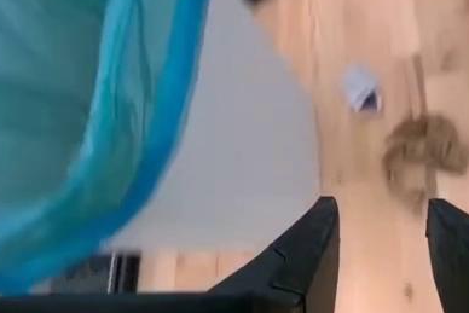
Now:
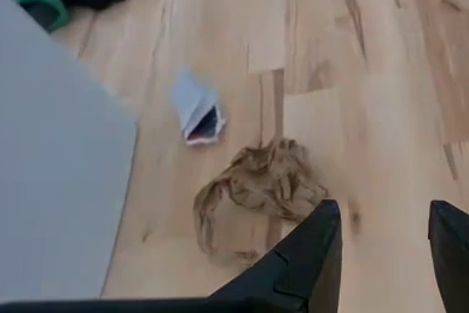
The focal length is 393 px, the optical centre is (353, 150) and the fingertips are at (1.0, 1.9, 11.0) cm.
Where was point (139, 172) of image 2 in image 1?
[323, 137]
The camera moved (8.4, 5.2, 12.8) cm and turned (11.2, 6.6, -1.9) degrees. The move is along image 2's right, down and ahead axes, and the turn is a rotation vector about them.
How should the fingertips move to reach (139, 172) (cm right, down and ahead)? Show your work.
Same point in image 1: (323, 137)
Lens distortion: small
With the camera's turn undone = (323, 137) rotated by (-11.2, -6.6, 1.9) degrees = (275, 213)
Parallax in x = 275 - 139 = 136 px
Pixels from centre = 275 - 353 = -78 px
Depth = (focal length × move right - pixels from centre × move ahead) / parallax = (393 × 8.4 - (-78) × 12.8) / 136 = (3301.2 - (-998.4)) / 136 = 4299.6 / 136 = 31.6 cm
Right of the camera ≈ -17.4 cm
Down from the camera ≈ 1.8 cm
Offset = (right, down, depth) - fingertips = (-17.4, 1.8, 31.6) - (1.0, 1.9, 11.0) = (-18.4, -0.1, 20.6) cm
If I closed now, would that point be between the fingertips? no
